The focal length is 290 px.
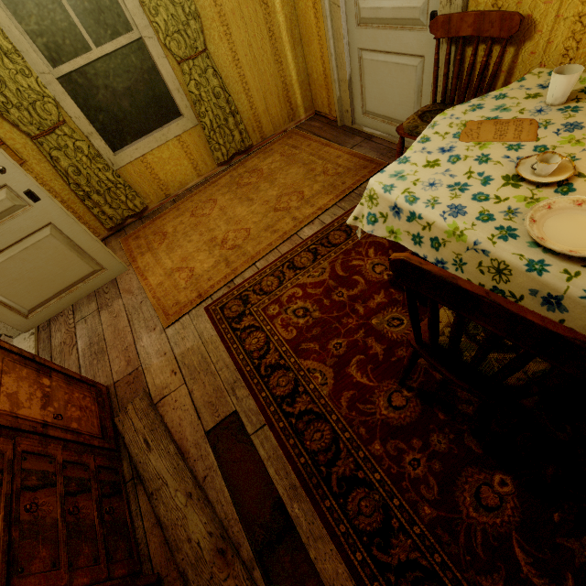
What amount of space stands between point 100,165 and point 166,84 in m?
1.08

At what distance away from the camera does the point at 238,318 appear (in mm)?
2291

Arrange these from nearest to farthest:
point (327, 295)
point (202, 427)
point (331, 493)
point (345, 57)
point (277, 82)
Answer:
1. point (331, 493)
2. point (202, 427)
3. point (327, 295)
4. point (345, 57)
5. point (277, 82)

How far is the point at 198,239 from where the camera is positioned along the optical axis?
3021 mm

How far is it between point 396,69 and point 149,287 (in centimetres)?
304

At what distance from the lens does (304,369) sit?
190 centimetres

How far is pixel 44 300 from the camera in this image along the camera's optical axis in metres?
2.75

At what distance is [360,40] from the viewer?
9.20 feet

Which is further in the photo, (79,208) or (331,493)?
(79,208)

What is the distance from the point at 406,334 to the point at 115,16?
3.61 metres

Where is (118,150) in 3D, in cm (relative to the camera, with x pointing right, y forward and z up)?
(-188, 316, 153)

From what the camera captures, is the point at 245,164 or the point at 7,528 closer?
the point at 7,528

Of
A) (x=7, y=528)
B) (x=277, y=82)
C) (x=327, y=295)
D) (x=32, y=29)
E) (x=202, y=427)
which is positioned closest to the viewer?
(x=7, y=528)

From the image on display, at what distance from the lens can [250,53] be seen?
3.20 m

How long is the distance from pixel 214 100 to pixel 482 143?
9.38 feet

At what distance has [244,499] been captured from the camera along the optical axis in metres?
1.59

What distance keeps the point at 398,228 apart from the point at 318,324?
0.89m

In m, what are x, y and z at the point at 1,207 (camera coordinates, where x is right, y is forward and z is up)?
(-2.18, 2.19, 0.64)

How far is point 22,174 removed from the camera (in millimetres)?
2146

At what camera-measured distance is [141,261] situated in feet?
10.0

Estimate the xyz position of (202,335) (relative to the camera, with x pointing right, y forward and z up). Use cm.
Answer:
(-71, 230, -33)

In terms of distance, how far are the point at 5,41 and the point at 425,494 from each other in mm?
4091

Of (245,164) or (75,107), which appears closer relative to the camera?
(75,107)
